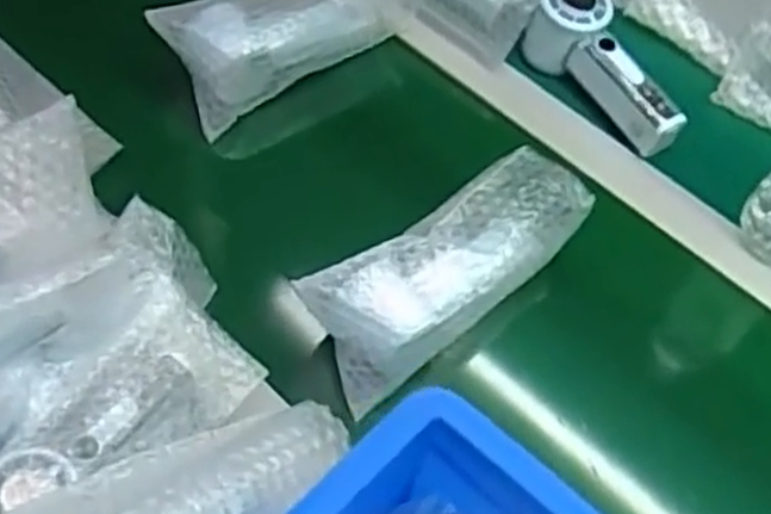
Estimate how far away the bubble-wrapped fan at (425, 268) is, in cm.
61.1
